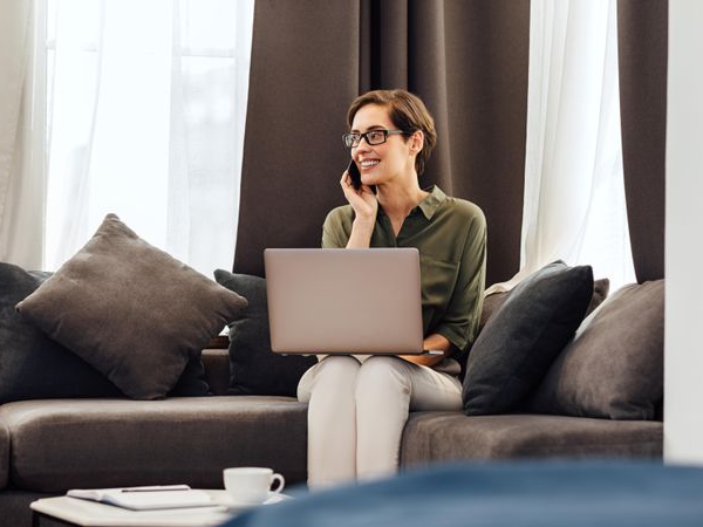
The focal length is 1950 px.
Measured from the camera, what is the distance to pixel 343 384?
5118mm

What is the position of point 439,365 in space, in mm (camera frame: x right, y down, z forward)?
(261, 303, 5771)

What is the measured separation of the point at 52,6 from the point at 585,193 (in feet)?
6.53

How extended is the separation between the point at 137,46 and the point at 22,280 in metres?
1.14

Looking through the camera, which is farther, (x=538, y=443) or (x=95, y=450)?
(x=95, y=450)

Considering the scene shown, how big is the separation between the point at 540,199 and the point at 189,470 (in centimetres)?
228

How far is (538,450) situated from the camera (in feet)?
13.9

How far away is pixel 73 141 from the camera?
6.84 meters

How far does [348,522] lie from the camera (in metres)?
1.20

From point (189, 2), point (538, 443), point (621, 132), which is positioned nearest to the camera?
point (538, 443)

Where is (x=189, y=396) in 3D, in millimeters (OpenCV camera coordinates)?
(-514, 421, 6183)

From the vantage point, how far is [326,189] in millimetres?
7092

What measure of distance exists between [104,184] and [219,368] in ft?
2.80

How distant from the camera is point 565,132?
22.2 feet

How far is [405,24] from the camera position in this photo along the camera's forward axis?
7188 mm

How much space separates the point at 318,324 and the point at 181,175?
206cm

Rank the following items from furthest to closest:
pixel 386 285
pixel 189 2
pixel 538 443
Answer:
pixel 189 2 → pixel 386 285 → pixel 538 443

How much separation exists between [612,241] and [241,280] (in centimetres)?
124

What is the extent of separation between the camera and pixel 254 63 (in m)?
7.03

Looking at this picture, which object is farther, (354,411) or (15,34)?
(15,34)

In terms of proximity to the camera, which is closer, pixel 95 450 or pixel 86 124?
pixel 95 450

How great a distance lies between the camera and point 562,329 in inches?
195

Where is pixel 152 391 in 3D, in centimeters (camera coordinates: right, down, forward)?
(-60, 39, 589)
